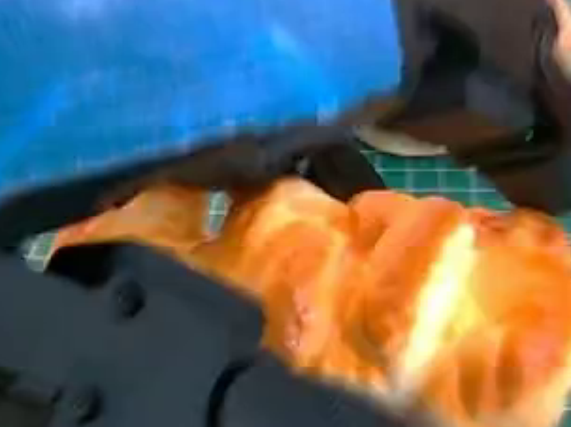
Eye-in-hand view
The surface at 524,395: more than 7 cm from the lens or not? Yes
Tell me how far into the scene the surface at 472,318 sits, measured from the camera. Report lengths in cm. 12.3 cm
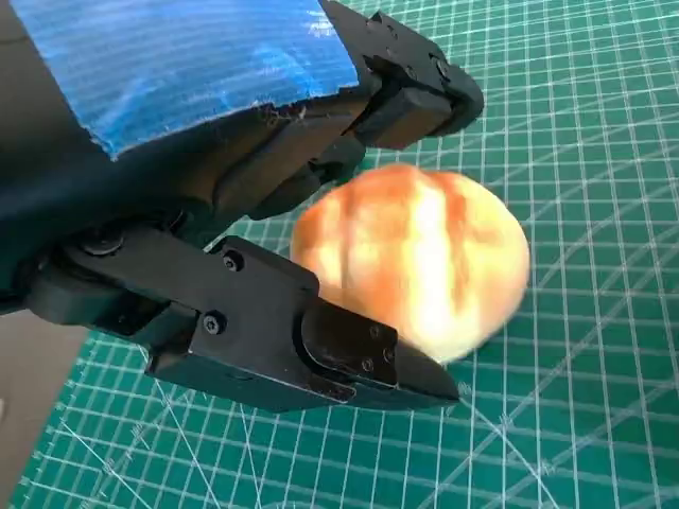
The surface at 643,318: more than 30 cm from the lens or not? No
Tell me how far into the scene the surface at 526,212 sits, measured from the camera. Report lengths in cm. 16.2 cm
